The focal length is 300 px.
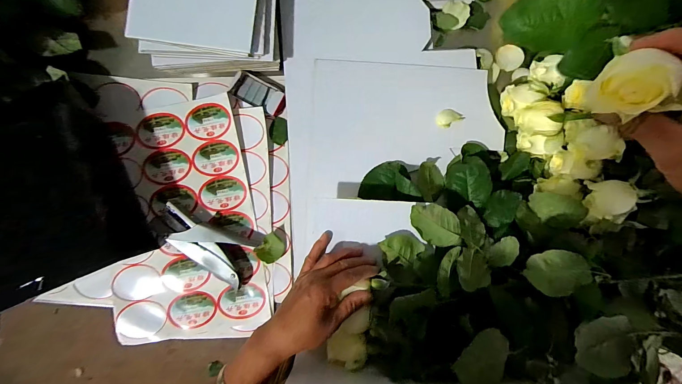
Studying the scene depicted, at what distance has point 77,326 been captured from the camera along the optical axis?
0.952m

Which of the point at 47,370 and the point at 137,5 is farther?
the point at 47,370

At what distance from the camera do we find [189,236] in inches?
16.31

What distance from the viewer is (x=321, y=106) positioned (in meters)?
0.426

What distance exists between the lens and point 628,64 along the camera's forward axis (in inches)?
7.29

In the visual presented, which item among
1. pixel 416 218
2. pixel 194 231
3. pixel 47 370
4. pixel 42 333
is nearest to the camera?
pixel 416 218

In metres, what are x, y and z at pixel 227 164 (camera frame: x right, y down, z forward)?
(-0.168, -0.041, 0.437)

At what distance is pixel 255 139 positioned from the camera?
0.432 metres

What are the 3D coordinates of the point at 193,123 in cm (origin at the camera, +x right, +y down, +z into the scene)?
(-21.4, -10.0, 43.0)

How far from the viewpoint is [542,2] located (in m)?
0.259

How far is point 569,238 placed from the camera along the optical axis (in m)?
0.383

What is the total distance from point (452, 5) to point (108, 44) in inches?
20.08

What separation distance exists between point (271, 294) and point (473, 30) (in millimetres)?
500

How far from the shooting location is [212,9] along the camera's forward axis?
0.530 meters

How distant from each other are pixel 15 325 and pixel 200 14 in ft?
3.152

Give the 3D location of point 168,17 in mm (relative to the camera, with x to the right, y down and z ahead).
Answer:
(-261, -264, 445)

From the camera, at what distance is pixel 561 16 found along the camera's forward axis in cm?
25.9

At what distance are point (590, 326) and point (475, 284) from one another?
12.5 cm

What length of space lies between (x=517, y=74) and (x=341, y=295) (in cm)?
41.2

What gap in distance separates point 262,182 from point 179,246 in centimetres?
14.8

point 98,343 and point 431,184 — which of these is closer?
point 431,184

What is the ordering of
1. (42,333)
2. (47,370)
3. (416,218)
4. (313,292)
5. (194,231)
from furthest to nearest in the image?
(47,370) → (42,333) → (194,231) → (416,218) → (313,292)

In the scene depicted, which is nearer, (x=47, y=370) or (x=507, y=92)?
(x=507, y=92)
